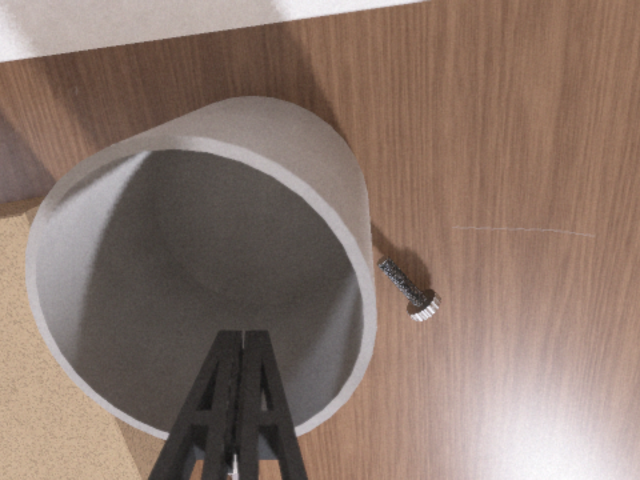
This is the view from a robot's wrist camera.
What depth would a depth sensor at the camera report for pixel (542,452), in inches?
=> 8.8 inches
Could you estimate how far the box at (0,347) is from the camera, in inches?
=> 7.5 inches
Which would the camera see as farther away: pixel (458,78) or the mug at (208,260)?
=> the mug at (208,260)
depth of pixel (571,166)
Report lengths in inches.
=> 6.8 inches
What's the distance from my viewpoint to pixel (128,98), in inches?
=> 6.8 inches
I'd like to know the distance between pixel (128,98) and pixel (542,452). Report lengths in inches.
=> 9.5 inches
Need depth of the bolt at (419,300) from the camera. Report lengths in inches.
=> 7.3 inches
